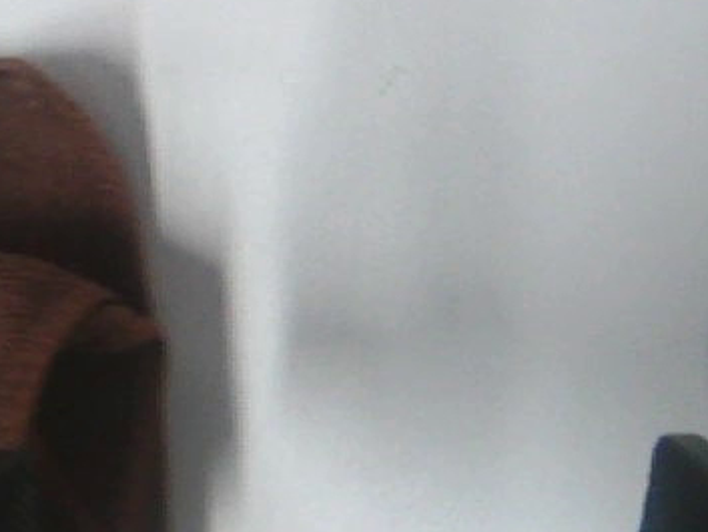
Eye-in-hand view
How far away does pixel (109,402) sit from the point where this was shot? 17.1 cm
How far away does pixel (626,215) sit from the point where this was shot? 15.1 cm
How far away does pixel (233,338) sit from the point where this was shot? 17.2 cm
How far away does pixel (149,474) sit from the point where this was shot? 17.6 cm
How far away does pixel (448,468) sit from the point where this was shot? 16.4 cm
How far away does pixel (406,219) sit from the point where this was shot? 16.0 cm
